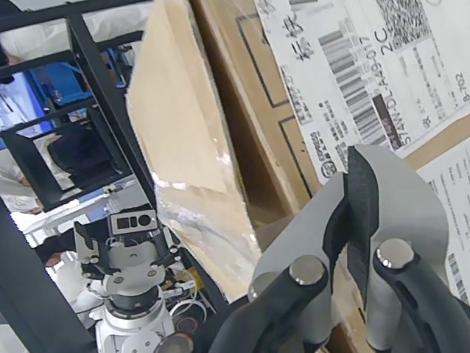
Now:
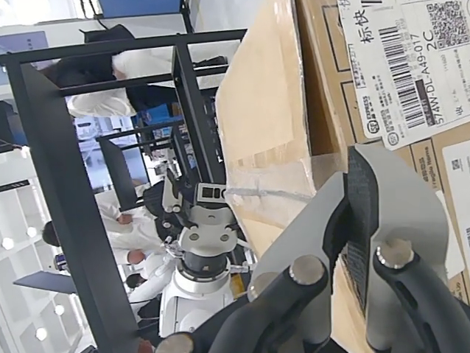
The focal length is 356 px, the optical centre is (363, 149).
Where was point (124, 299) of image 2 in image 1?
[68, 310]
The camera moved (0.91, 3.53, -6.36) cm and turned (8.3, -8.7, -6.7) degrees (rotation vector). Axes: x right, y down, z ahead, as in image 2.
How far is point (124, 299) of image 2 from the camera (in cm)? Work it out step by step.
Match in image 1: (68, 310)
Lens distortion: too large to triangulate
Depth ~ 94.8 cm
